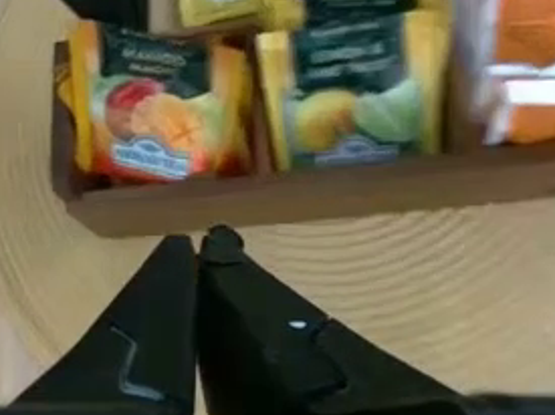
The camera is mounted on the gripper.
> Kindly provide the distance between the spot at pixel column 174, row 331 and the tray seen at column 368, row 184.
0.199m or so.
> Check: the spot at pixel column 366, row 33 nearer than 0.2m to camera?
No
> Please determine whether the spot at pixel column 77, row 283 is closer to the camera than the spot at pixel column 97, row 71.
No
> Work out how far the tray seen at column 368, row 184 is from the camera's viewpoint.
That's 0.265m.
